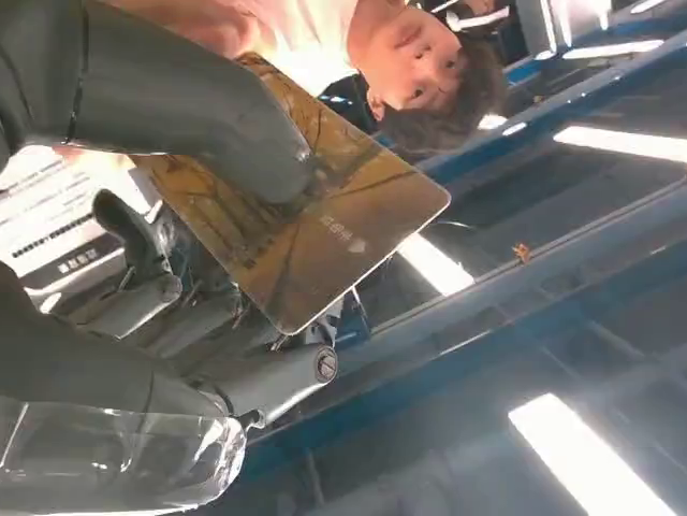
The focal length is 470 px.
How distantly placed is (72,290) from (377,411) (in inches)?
195.14

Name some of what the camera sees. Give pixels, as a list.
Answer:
- card (333, 242)

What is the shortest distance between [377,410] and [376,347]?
318 mm

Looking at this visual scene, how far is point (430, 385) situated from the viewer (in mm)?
2385

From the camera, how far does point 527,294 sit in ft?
8.29

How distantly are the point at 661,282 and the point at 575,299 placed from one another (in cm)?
43.3

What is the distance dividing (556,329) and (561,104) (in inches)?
109.75

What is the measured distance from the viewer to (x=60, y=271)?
5560 mm

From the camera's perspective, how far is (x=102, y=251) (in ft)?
18.77

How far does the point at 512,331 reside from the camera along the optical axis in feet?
7.71

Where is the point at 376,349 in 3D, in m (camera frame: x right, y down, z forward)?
(0.162, 0.472, 2.403)

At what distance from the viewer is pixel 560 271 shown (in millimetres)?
2482

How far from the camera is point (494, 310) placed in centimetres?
249.9

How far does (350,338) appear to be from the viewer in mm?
2274

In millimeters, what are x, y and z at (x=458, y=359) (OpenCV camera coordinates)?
(566, 505, 2356)
